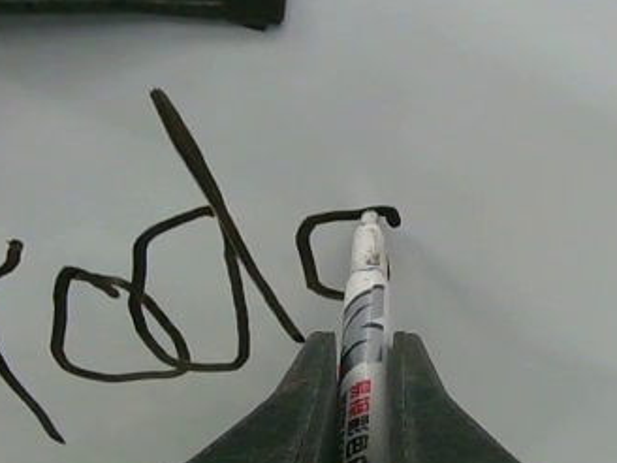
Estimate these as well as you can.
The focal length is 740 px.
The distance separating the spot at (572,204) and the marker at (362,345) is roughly 7.9 centimeters.
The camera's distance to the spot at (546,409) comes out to 22.0 centimeters.
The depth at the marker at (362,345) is 13.4 centimeters.
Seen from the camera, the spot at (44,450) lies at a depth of 22.5 centimeters.
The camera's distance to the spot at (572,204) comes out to 18.2 centimeters.
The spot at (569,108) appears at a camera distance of 16.8 centimeters.
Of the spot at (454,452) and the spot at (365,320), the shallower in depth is the spot at (454,452).
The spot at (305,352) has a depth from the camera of 13.5 centimeters.
